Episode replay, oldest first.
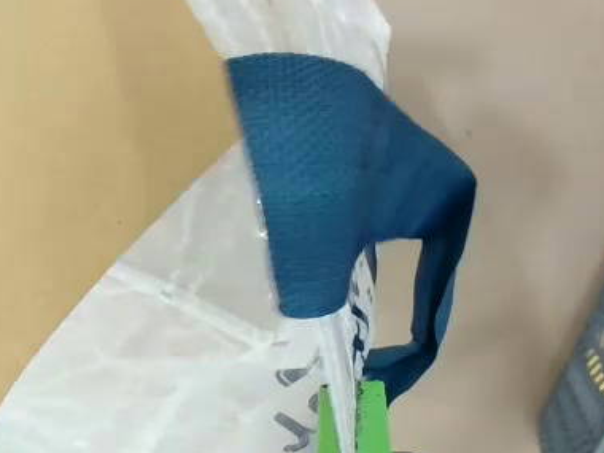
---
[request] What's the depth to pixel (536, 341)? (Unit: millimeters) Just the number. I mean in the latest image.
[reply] 378
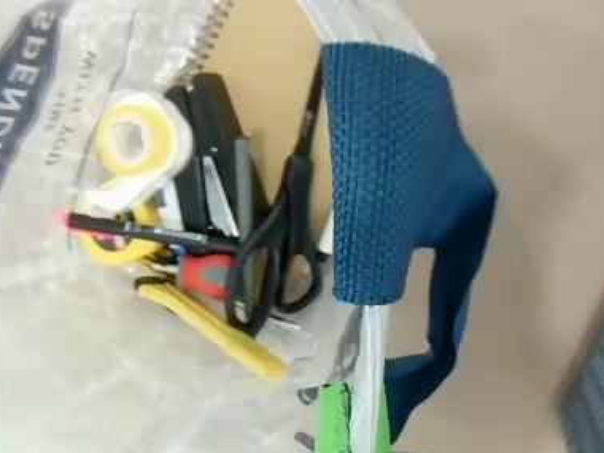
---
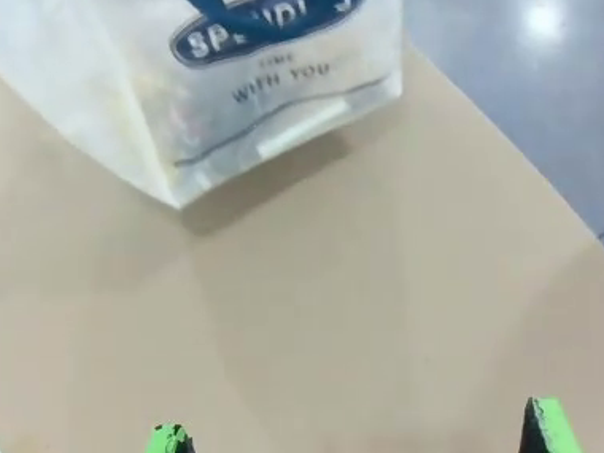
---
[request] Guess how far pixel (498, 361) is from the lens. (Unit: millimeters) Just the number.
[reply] 424
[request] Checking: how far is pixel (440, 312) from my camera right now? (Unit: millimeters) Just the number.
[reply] 446
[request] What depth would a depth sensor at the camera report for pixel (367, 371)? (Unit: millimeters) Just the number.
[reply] 433
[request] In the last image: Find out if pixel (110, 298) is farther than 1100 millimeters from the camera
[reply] no
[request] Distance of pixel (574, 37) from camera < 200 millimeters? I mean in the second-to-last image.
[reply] no
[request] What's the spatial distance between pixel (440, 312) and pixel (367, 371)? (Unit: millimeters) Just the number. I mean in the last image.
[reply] 75
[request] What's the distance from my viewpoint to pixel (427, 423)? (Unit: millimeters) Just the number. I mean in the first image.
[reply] 402
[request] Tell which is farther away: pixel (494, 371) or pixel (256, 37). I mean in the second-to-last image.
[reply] pixel (494, 371)
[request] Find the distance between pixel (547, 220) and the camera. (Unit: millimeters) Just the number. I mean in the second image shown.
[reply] 370
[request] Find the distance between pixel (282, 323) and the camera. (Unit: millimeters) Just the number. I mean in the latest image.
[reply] 457
